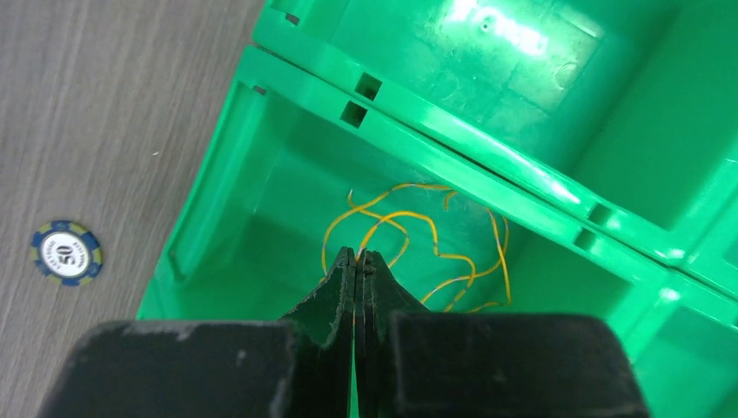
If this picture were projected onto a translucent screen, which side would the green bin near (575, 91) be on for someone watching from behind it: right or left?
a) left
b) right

a

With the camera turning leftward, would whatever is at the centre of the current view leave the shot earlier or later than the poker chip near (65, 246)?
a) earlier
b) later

a

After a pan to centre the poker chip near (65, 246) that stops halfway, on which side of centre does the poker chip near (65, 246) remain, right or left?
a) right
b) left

b

